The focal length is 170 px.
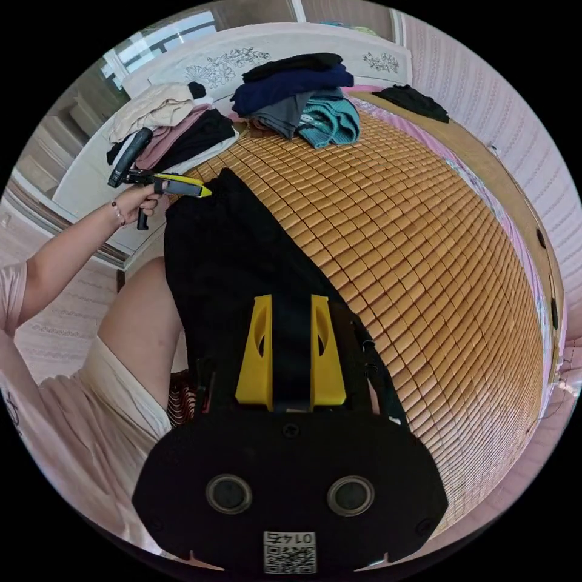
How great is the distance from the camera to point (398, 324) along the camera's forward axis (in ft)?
0.890

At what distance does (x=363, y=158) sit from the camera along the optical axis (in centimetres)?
36.4

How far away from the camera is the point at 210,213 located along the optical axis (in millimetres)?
348

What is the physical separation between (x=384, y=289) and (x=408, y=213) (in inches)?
8.41

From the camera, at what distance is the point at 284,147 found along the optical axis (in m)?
0.409

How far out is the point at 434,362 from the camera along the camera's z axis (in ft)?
0.802

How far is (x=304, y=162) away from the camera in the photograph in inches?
15.02

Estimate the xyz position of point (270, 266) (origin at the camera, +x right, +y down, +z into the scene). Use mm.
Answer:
(-39, -56, 304)

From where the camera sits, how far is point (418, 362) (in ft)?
0.820

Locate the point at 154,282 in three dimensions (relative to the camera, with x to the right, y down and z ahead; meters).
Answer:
(-0.324, -0.034, 0.322)

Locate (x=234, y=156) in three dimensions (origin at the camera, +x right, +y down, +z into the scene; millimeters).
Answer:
(-190, -463, 425)

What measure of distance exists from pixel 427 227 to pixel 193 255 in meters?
0.546

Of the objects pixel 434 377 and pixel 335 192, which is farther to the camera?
pixel 335 192

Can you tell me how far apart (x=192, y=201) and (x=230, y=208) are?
0.412 ft

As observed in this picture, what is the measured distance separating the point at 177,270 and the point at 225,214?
6.51 inches

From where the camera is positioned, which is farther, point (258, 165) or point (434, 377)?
point (258, 165)

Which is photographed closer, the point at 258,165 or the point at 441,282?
the point at 441,282

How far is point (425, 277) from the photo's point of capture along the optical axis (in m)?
0.286

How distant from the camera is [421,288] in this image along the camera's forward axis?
28.3cm

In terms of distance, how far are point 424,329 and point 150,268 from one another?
2.074 feet

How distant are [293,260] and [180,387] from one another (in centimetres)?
43.1
